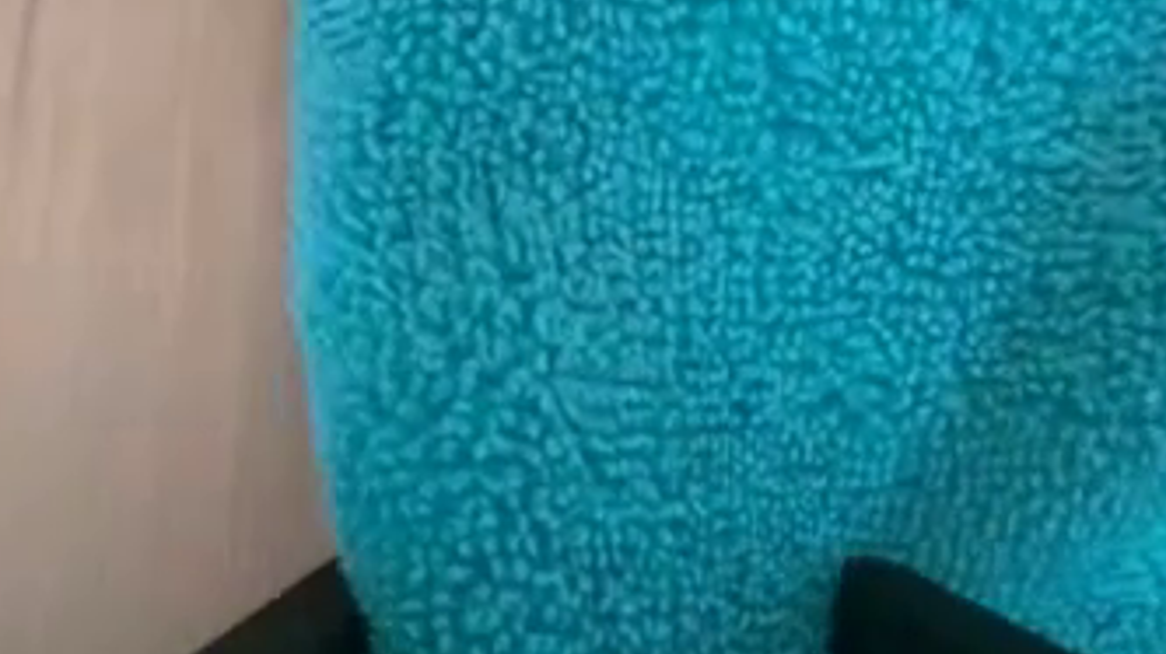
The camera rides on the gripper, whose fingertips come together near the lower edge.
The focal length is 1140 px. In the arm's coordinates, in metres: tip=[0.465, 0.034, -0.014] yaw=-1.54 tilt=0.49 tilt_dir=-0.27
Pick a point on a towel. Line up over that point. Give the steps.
Towel: at (856, 271)
Going straight down, the gripper lands at: (612, 641)
Gap right in the image ≈ 0.017 m
Gap up in the image ≈ 0.032 m
Image right, in the arm's axes = (cos(yaw), sin(yaw)) = (cos(-1.54), sin(-1.54)) = (0.031, -1.000)
Image up, in the arm's axes = (-sin(yaw), cos(yaw)) = (1.000, 0.031)
Move = gap right * image right + gap up * image up = 0.017 * (0.031, -1.000) + 0.032 * (1.000, 0.031) = (0.033, -0.016) m
Target = tip + move = (0.465, 0.034) + (0.033, -0.016) = (0.498, 0.018) m
Length of the move = sqrt(0.033^2 + (-0.016)^2) = 0.037 m
Lined up to begin with (within 0.02 m)? 0.037 >= 0.02, so no
